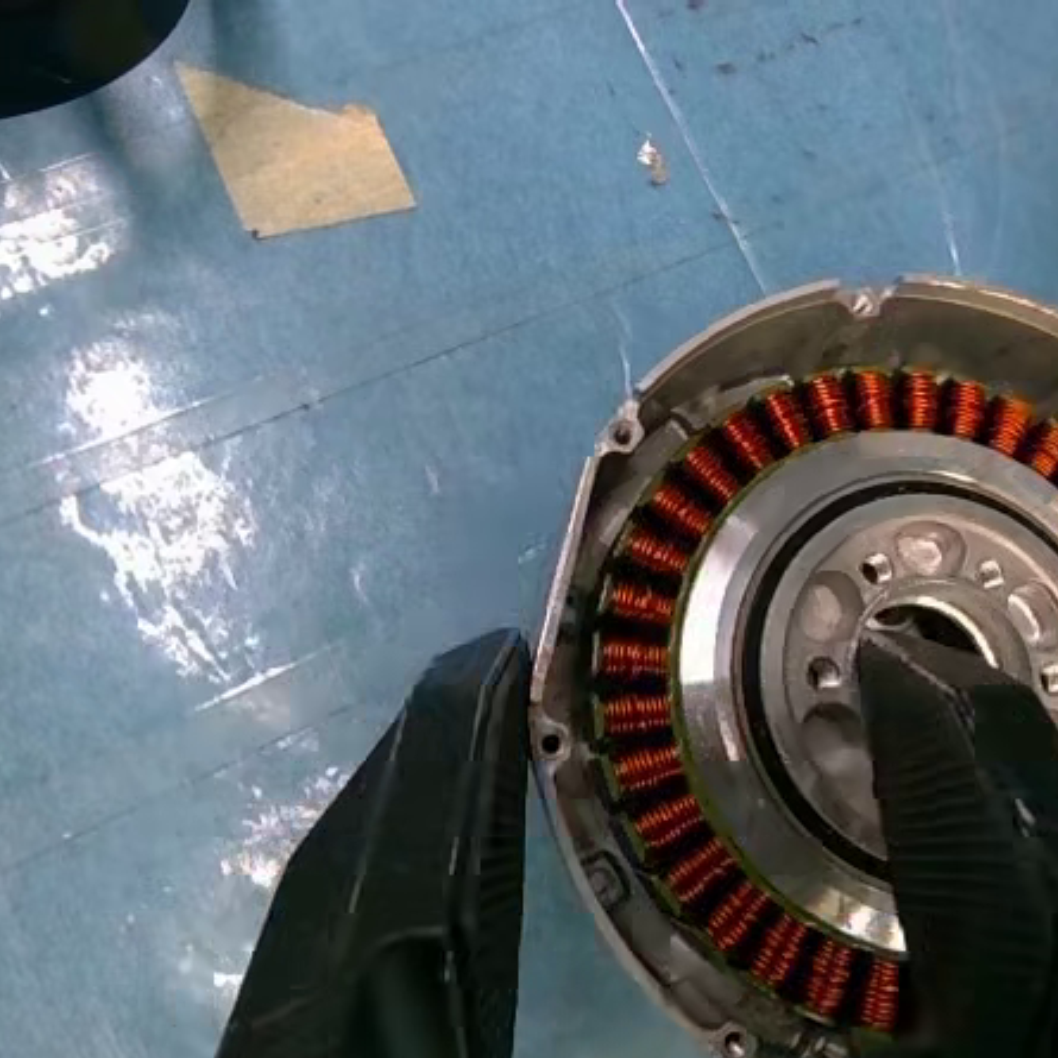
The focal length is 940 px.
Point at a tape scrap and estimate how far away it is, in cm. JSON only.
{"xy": [298, 146], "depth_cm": 13.8}
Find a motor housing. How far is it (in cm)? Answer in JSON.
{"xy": [785, 464], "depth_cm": 10.4}
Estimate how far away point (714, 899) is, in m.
0.096
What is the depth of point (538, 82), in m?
0.150
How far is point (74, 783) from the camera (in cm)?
11.6
